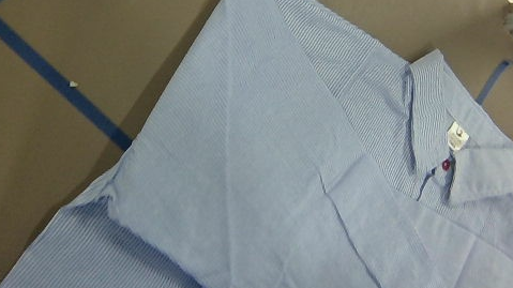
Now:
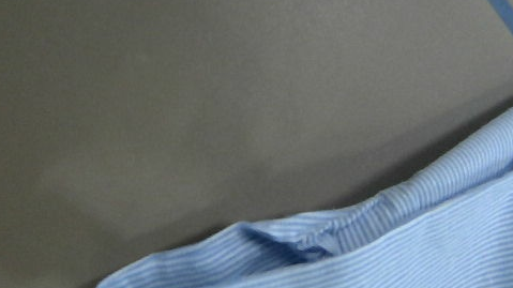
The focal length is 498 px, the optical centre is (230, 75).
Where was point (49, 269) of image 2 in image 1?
out of view
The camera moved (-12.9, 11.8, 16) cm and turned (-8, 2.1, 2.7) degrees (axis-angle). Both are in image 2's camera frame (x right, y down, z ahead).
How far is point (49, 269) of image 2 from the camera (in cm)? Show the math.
Same point in image 1: out of view, so can't triangulate
Depth by eye ≈ 16.8 cm
